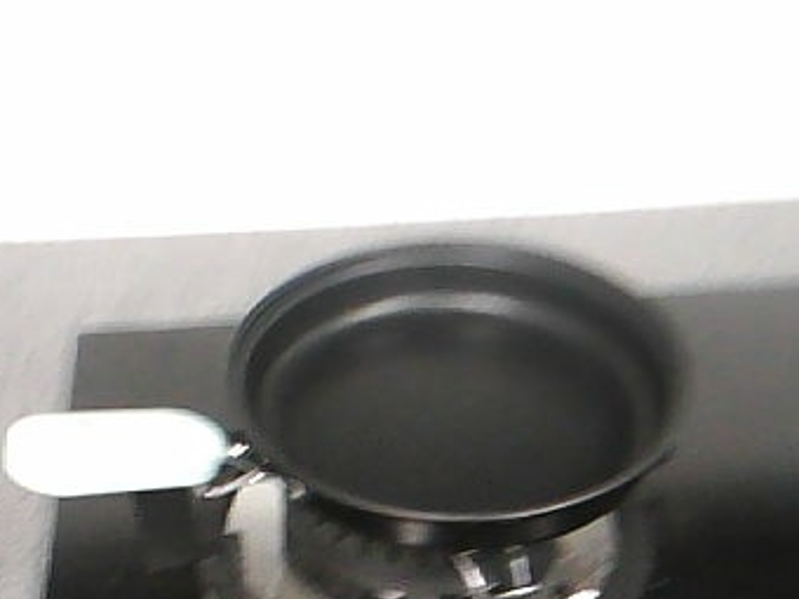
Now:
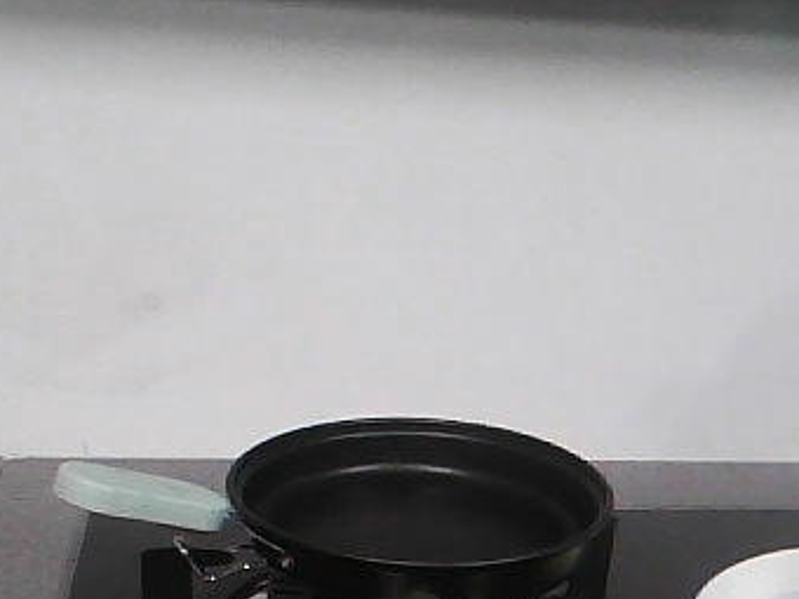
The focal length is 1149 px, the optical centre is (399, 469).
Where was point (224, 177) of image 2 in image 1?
out of view
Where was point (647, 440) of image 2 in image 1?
[726, 178]
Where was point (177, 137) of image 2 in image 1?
out of view
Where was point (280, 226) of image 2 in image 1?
out of view
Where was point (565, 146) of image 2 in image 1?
out of view
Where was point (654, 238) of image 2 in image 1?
out of view
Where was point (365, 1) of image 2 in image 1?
out of view
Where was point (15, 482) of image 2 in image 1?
out of view
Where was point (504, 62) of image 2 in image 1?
out of view
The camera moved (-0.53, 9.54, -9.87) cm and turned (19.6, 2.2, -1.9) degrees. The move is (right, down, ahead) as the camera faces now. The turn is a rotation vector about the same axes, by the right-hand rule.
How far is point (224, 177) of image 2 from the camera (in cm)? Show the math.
In image 1: out of view, so can't triangulate
Depth by eye ≈ 69.2 cm
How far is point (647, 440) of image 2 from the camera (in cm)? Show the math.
In image 1: (726, 178)
Lens distortion: small
Corrected for the turn = (726, 178) rotated by (-19.6, -2.2, 1.9) degrees = (674, 588)
Shift in y = 588 - 440 = 148 px
Pixels from centre = 588 - 469 = 119 px
Depth = (focal length · move down - pixels from centre · move ahead) / shift = (1149 · 9.54 - 119 · (-9.87)) / 148 = (10961.46 - (-1174.53)) / 148 = 12135.99 / 148 = 82.0 cm
